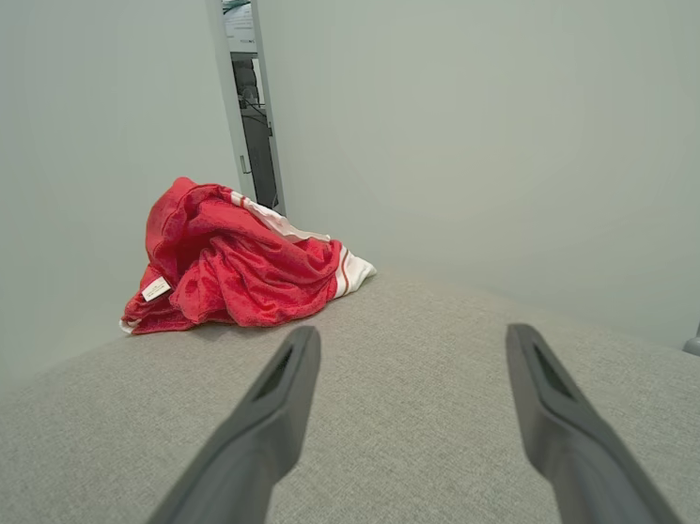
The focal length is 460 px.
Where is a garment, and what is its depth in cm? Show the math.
Pixel: (242, 271)
Edge pixels: (147, 251), (330, 299)
Size in the image = √((330 − 147)² + (299 − 251)²) = 189 px
Physical size ≈ 19.5 cm
Depth = focal length × physical size / size in the image = 460 × 19.5 / 189 = 47.5 cm
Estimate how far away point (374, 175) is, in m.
0.98
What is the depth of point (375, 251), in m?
1.06
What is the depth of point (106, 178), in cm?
77.7
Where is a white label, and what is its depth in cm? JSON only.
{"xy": [159, 287], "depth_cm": 48.1}
